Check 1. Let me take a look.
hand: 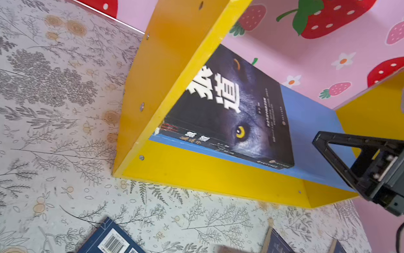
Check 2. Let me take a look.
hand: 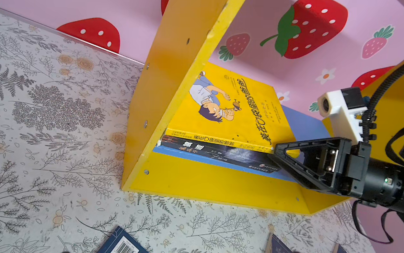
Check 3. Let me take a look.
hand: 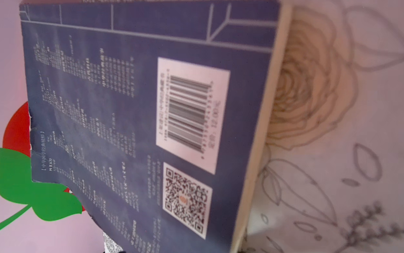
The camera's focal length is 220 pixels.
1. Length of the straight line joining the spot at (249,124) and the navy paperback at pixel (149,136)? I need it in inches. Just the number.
1.8
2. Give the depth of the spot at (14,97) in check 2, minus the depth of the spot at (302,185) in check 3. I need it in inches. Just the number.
11.7
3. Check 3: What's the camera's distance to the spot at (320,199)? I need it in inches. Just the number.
2.6
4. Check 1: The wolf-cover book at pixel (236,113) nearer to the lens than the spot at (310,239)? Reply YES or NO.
YES
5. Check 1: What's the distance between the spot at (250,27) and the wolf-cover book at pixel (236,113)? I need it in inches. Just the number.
15.1
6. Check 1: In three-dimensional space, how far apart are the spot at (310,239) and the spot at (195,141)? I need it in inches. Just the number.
17.6
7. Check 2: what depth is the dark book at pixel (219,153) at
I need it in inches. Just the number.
12.5
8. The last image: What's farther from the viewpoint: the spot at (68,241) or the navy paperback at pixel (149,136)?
spot at (68,241)
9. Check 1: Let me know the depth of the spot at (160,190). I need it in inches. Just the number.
14.7
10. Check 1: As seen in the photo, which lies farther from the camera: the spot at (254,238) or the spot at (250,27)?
spot at (250,27)
